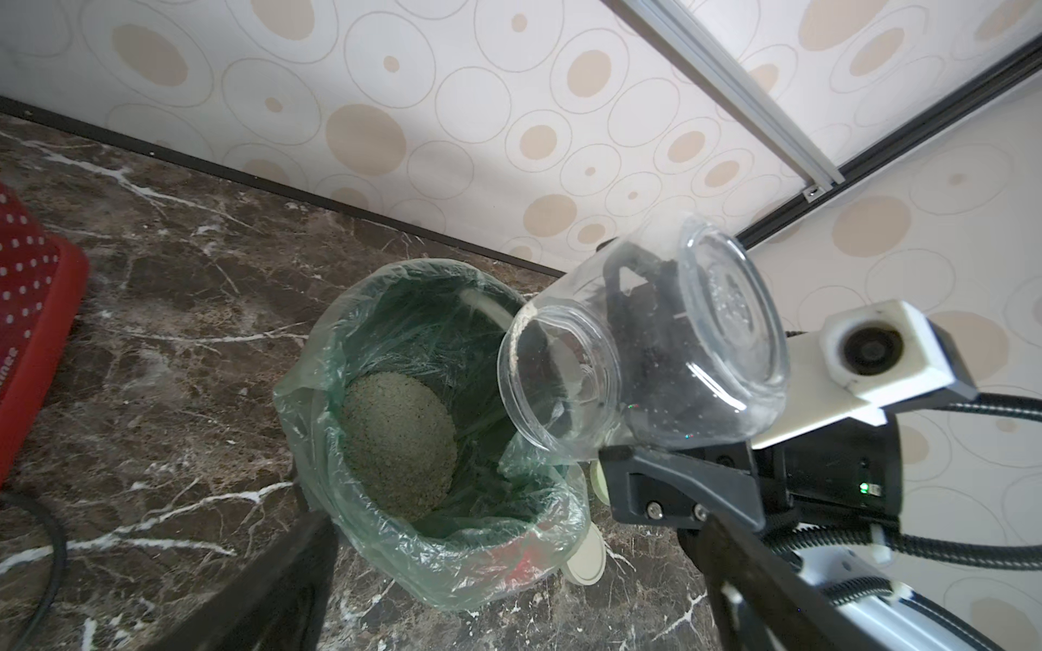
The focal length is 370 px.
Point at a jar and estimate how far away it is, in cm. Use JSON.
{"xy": [643, 344], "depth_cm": 11.7}
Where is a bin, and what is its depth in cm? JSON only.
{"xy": [315, 394], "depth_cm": 20.7}
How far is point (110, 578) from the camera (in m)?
0.292
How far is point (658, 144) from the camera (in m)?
0.596
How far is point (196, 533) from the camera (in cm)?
32.9
